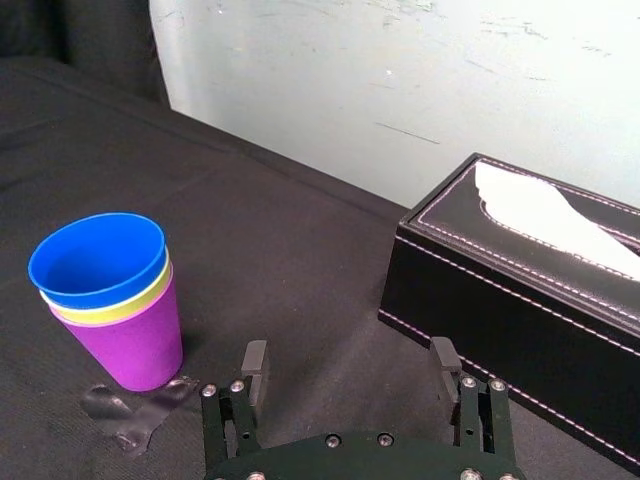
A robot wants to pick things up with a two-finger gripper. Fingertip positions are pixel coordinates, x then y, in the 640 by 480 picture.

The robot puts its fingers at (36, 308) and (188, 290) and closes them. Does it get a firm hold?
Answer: Yes

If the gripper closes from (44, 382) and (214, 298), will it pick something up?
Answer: No

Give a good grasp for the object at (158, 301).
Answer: [[30, 323], [189, 260]]

